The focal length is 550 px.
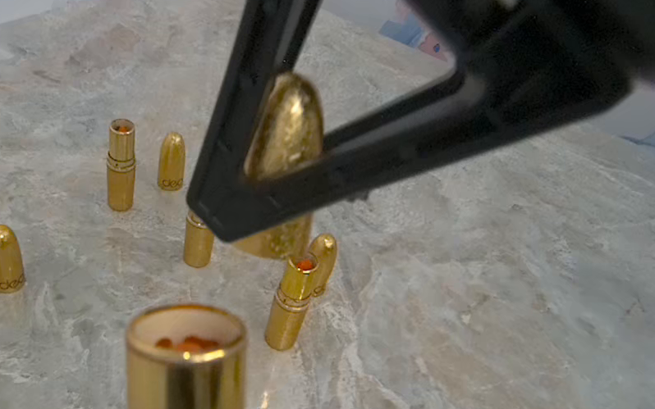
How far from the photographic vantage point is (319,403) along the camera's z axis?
0.30 meters

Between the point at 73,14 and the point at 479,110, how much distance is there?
577 mm

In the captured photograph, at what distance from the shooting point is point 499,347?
367 mm

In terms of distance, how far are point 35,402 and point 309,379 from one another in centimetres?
14.6

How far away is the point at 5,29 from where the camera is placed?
50.7 centimetres

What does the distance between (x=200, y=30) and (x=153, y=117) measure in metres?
0.18

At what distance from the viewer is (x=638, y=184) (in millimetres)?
559

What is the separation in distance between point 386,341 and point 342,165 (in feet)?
0.80

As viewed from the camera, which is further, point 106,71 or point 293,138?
point 106,71

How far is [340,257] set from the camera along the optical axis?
1.282 feet

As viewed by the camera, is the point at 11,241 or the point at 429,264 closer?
the point at 11,241

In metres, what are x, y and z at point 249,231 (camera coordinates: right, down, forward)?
(-0.019, 0.006, 0.128)

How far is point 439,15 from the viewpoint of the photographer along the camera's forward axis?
10.3cm

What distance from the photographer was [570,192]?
525 millimetres

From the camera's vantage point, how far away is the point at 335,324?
1.129ft

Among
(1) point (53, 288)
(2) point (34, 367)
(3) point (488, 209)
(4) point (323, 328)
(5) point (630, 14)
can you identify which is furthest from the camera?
(3) point (488, 209)

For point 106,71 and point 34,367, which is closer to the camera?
point 34,367

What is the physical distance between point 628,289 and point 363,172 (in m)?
0.39

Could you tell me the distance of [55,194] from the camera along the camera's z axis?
36.0 cm

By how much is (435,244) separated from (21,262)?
285 mm

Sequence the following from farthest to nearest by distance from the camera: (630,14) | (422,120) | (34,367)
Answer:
(34,367) > (422,120) > (630,14)

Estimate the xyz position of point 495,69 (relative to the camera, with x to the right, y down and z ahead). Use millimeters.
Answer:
(25, -20, 101)

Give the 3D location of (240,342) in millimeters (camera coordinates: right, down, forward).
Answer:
(-11, 16, 67)
